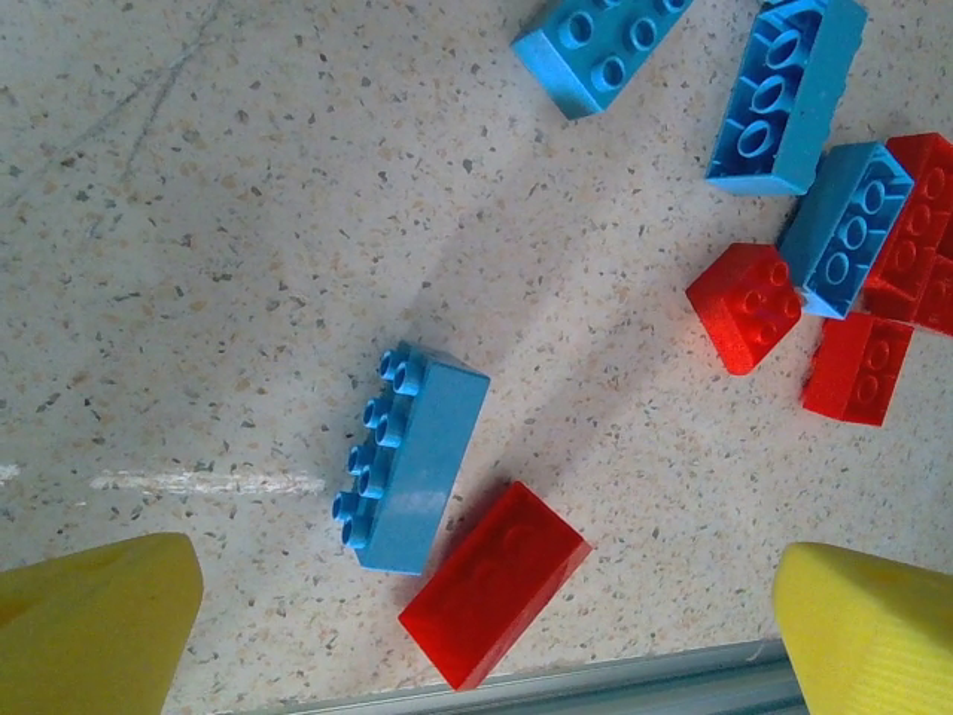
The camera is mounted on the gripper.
If this photo were rotated 90 degrees clockwise, would the long blue brick at [831, 242] be above or below the red plastic brick at [495, 584]? -> below
Explaining to a person looking back at the camera: is the red plastic brick at [495, 584] on their left or right relative to the long blue brick at [831, 242]? -> right
